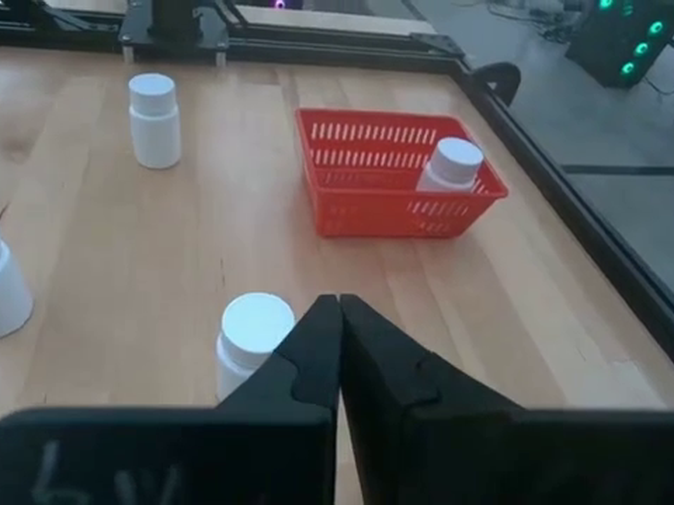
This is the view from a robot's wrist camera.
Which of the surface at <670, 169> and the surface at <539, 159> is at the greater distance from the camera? It would be the surface at <670, 169>.
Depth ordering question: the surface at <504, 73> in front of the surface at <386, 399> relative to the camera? No.
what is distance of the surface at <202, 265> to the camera Depth: 329 mm.
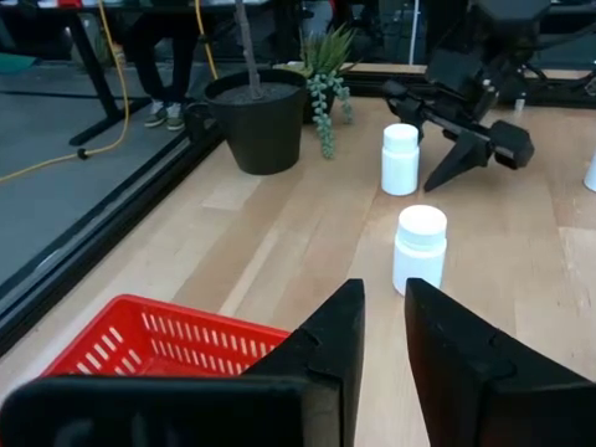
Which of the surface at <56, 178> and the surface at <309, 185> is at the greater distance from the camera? It would be the surface at <56, 178>.
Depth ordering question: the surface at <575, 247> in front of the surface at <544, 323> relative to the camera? No.
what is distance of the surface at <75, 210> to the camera Depth: 2031 mm.
